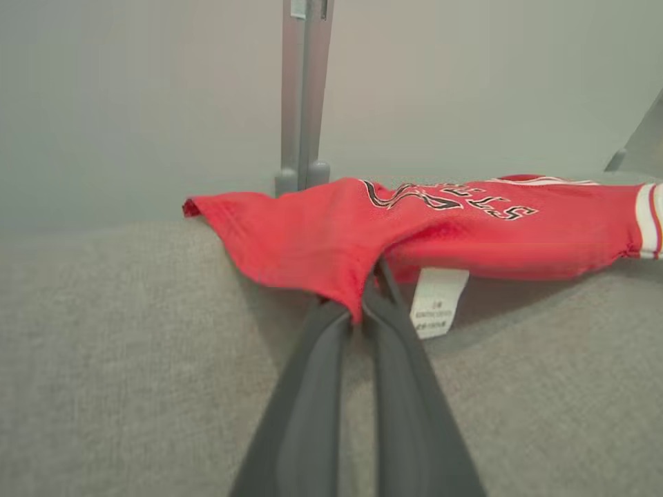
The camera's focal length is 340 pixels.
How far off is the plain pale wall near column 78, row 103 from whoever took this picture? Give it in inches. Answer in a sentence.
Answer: Relative to the camera, the plain pale wall near column 78, row 103 sits at a depth of 16.6 inches.
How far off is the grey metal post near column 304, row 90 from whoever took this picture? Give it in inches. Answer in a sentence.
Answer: Relative to the camera, the grey metal post near column 304, row 90 sits at a depth of 20.0 inches.
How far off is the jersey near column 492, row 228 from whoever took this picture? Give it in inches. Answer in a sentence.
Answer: Relative to the camera, the jersey near column 492, row 228 sits at a depth of 7.3 inches.
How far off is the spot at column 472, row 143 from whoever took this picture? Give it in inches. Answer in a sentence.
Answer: Relative to the camera, the spot at column 472, row 143 sits at a depth of 27.2 inches.
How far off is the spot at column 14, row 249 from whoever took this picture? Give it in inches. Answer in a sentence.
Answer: Relative to the camera, the spot at column 14, row 249 sits at a depth of 9.0 inches.
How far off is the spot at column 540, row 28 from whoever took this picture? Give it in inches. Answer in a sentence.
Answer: Relative to the camera, the spot at column 540, row 28 sits at a depth of 22.2 inches.
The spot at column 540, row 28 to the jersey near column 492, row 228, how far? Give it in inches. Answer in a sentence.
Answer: Taking depth into account, the spot at column 540, row 28 and the jersey near column 492, row 228 are 24.2 inches apart.
